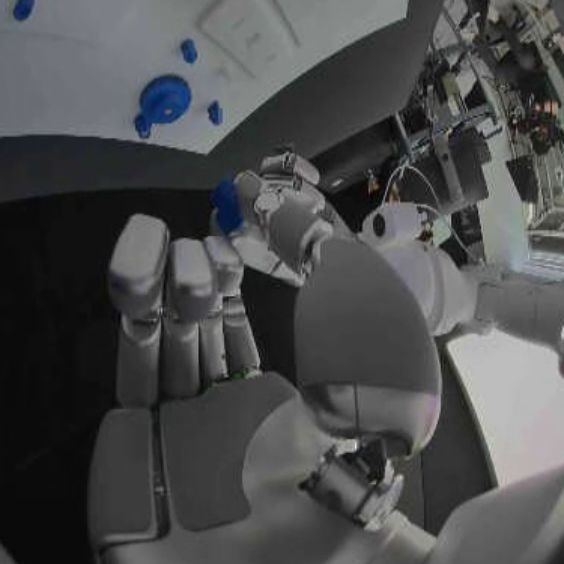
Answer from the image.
Find the distance between the point at (154, 84) and the point at (143, 160). I need it in inches. Round it. Digits only. Answer: 6
Does the point at (154, 84) appear closer to the camera than the point at (391, 75) in this picture? Answer: Yes.
Tell me the distance from the camera to the point at (178, 178). I need it in inches. Round it. Digits only. Answer: 15
